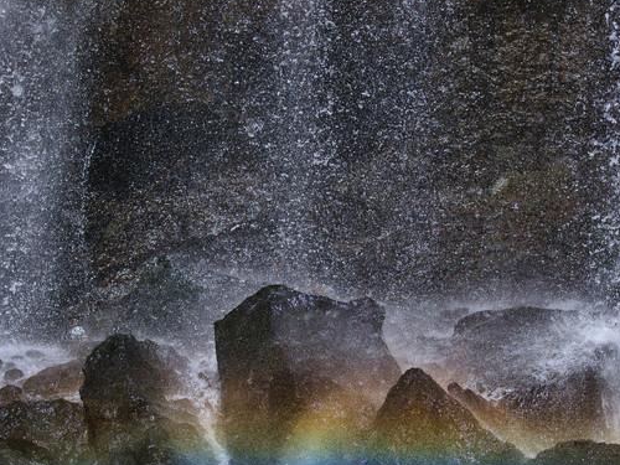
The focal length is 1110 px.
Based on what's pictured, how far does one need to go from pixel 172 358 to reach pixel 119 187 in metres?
2.38

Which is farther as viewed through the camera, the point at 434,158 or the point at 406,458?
the point at 434,158

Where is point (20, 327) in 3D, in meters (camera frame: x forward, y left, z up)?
(11.05, 2.80, -0.94)

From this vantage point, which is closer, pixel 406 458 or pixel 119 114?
pixel 406 458

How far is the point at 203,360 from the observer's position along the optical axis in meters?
10.3

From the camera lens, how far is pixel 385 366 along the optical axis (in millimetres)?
8309

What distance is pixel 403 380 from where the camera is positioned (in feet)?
23.9

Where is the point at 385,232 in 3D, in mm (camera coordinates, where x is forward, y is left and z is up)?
(10867, -734, 0)

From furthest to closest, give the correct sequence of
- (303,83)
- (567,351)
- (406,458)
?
(303,83), (567,351), (406,458)

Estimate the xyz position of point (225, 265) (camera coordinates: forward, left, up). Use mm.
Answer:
(11120, 834, -335)

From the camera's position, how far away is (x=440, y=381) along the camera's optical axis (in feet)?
30.4

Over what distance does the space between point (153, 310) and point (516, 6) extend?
4.51 metres

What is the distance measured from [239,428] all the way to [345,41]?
455 centimetres

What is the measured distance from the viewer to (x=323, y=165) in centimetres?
1096

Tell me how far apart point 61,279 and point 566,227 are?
16.2ft

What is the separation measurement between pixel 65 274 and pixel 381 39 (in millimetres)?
3851

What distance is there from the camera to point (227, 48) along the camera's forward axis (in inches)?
435

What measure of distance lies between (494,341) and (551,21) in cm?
314

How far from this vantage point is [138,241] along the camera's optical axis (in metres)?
11.2

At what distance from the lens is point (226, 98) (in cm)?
1108

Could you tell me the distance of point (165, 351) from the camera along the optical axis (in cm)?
958

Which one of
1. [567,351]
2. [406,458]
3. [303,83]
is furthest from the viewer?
[303,83]
